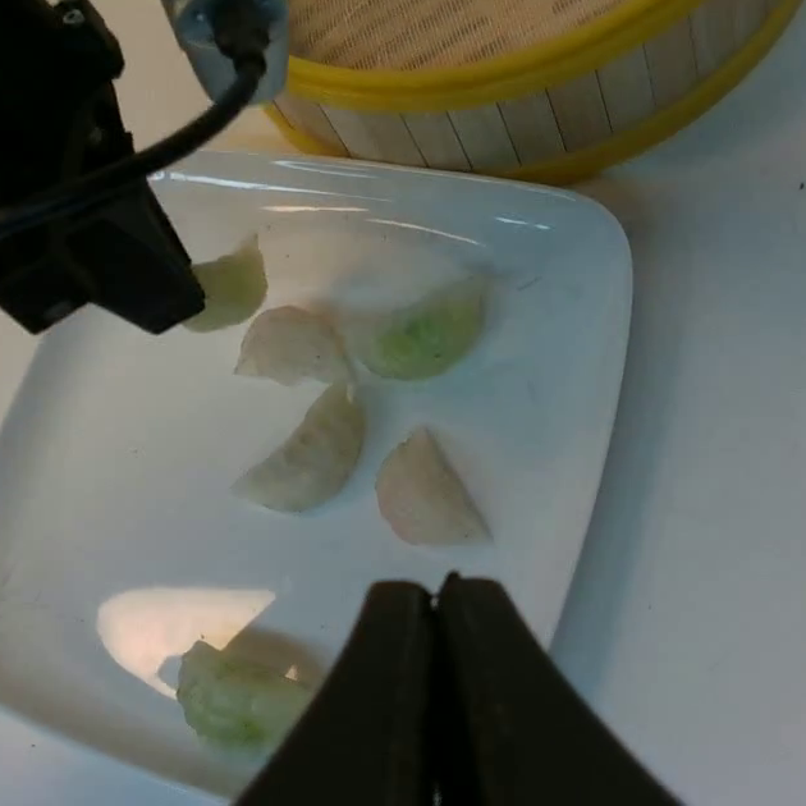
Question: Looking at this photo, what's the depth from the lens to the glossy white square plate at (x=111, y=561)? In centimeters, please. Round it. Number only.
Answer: 44

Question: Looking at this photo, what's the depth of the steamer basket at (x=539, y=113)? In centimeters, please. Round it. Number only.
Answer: 42

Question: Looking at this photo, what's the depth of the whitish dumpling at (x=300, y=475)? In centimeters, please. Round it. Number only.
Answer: 42

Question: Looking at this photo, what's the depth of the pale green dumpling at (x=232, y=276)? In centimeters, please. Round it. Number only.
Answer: 42

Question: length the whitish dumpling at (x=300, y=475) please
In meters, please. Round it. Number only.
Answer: 0.05

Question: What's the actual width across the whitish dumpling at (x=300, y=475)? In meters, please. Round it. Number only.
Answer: 0.03

